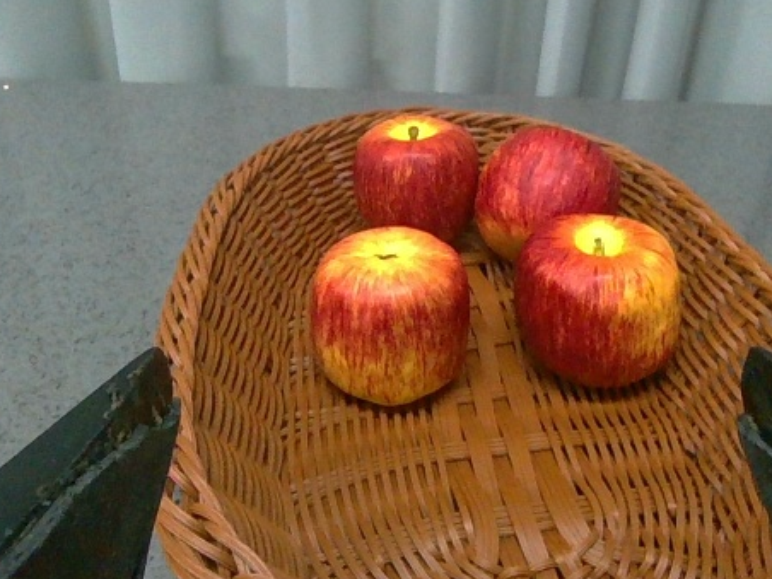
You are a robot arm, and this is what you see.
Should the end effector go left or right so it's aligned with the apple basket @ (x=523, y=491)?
Right, as far as I can tell.
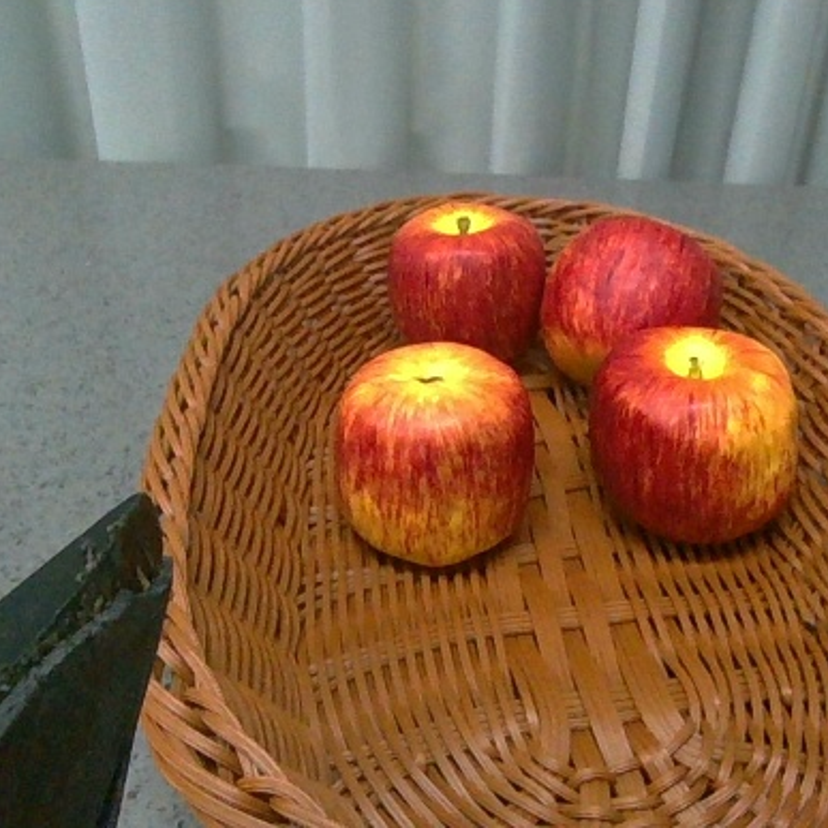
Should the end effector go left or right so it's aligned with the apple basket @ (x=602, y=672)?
Right, as far as I can tell.
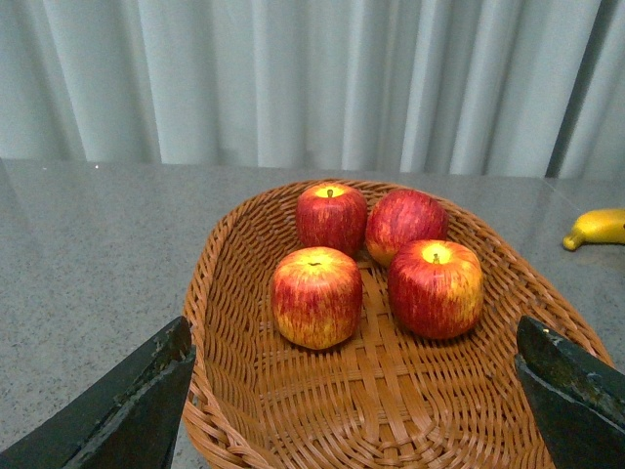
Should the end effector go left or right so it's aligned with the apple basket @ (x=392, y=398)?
Right, as far as I can tell.
